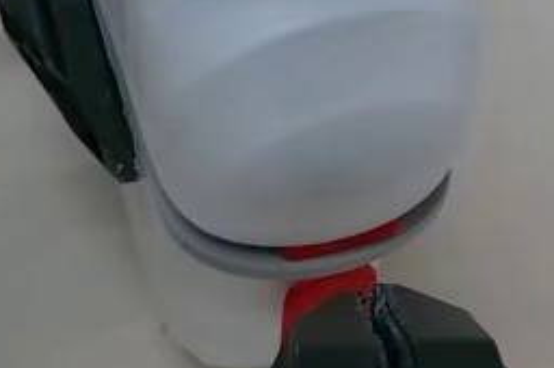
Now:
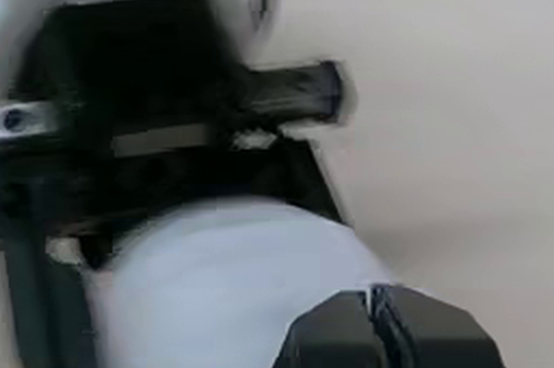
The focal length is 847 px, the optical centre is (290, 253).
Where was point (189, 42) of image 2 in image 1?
out of view
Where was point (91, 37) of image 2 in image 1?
out of view
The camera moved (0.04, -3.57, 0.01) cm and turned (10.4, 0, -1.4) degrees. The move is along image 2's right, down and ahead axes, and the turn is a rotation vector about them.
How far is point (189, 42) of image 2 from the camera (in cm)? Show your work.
Same point in image 1: out of view, so can't triangulate
Depth ≈ 16.5 cm
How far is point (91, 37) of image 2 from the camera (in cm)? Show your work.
Same point in image 1: out of view, so can't triangulate
Depth ≈ 16.1 cm
